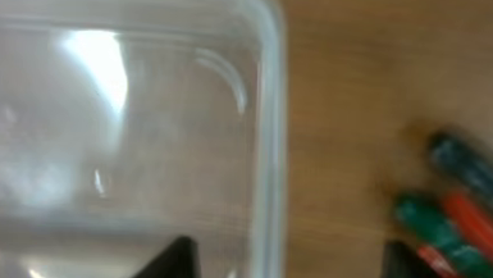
**Side offset from my fingertips to the container at (83, 72)?**
Left: 4.3 inches.

**From the tips of the fingers, how far forward along the approach axis is the container at (83, 72)?**
Roughly 5.3 inches.

